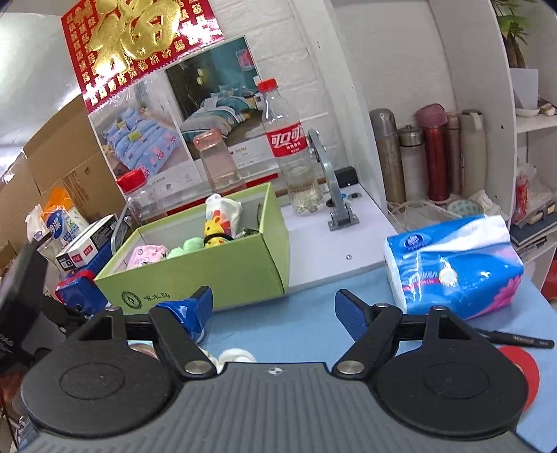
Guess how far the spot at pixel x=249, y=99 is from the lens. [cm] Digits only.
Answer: 48.8
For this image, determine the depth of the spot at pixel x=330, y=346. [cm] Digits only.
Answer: 24.1
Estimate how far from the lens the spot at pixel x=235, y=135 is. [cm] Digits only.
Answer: 52.4
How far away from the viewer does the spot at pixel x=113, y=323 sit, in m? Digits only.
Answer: 0.071
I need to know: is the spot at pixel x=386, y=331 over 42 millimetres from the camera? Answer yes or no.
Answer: yes
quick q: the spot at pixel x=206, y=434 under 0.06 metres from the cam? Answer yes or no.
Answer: yes
